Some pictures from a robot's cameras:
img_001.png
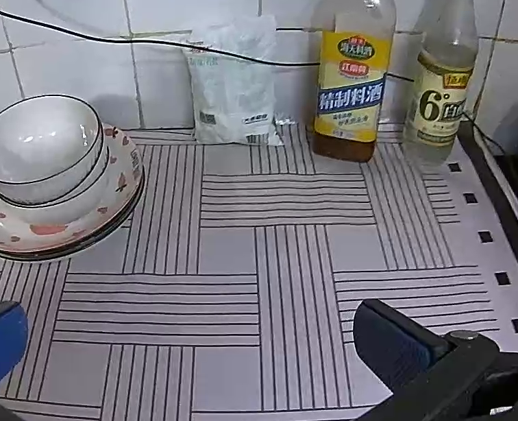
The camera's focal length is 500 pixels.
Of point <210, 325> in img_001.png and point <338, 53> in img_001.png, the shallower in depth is point <210, 325> in img_001.png.
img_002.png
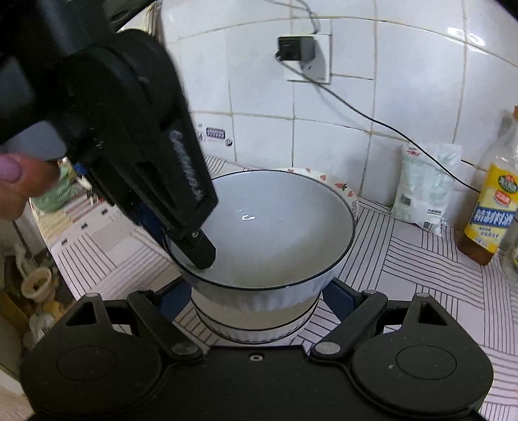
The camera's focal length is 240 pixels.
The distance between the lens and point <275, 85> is 0.401 metres.
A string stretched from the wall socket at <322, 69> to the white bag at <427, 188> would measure 0.253 metres.
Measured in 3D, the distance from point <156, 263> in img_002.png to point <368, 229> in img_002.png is 0.320 metres.
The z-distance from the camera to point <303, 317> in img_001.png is 0.435 metres.
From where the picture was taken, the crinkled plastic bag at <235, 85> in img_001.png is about 0.535 metres away.
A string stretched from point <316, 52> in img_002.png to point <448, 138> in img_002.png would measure 0.255 metres.
